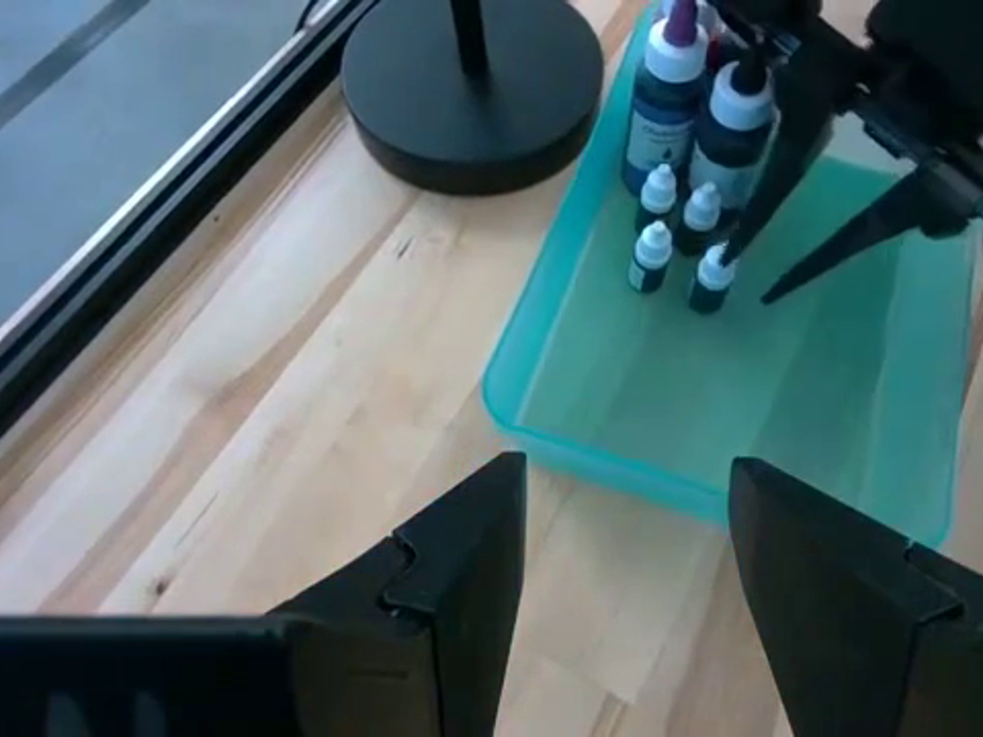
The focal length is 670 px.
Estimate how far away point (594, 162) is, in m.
0.367
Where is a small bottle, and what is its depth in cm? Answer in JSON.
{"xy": [650, 258], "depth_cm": 33.0}
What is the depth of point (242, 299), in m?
0.349
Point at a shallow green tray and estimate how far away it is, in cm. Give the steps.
Location: (642, 389)
Endpoints: (545, 246), (957, 417)
Apparent size = sqrt((957 - 545)**2 + (417 - 246)**2) = 446 px
Physical size ~ 22.9 cm
Distance = focal length * physical size / apparent size = 670 * 22.9 / 446 = 34.4 cm
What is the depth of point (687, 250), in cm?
36.1
